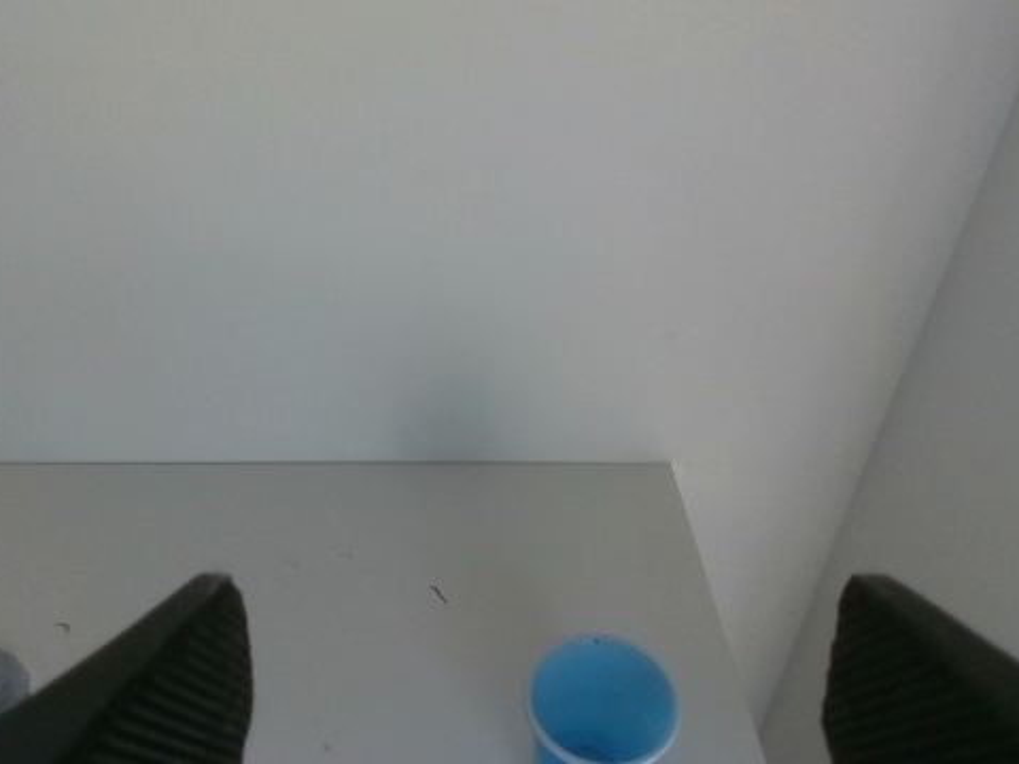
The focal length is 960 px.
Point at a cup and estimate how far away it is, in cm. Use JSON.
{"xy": [601, 692], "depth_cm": 47.2}
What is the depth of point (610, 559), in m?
0.609
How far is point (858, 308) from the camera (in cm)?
60.8
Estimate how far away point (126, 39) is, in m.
0.481
